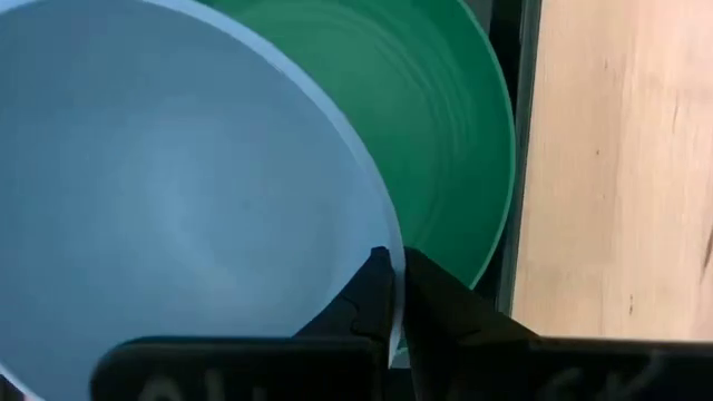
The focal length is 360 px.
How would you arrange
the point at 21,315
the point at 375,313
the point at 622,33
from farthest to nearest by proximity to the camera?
the point at 622,33
the point at 21,315
the point at 375,313

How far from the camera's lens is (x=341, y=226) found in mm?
128

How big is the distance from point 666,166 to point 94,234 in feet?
0.93

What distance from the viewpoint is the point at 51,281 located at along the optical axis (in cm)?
13.0

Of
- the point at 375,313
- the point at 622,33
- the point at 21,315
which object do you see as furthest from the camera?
the point at 622,33

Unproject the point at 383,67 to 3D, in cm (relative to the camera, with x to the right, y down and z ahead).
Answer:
(1.5, -8.3, 21.9)

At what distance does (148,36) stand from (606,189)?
23.3cm

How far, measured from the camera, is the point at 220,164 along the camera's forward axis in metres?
0.13

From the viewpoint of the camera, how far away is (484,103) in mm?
198

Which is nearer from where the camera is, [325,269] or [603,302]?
[325,269]

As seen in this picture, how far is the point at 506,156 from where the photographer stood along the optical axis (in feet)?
0.63

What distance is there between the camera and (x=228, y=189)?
136mm

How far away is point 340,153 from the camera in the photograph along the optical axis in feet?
0.38

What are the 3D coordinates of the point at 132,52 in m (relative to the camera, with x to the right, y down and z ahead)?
(-0.070, -0.046, 0.110)

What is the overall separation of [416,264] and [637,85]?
0.20 m

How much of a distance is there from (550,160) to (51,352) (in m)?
0.25

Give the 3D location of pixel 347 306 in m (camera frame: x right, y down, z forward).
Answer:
(-0.002, 0.020, 0.069)

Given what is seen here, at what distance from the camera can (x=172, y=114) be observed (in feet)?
0.41

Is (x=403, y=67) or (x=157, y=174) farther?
(x=403, y=67)

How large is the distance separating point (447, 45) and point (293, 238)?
0.14 metres

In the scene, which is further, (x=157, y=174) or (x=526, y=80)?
(x=526, y=80)

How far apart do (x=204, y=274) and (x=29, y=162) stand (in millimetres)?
69

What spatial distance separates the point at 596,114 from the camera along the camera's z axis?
0.21 metres
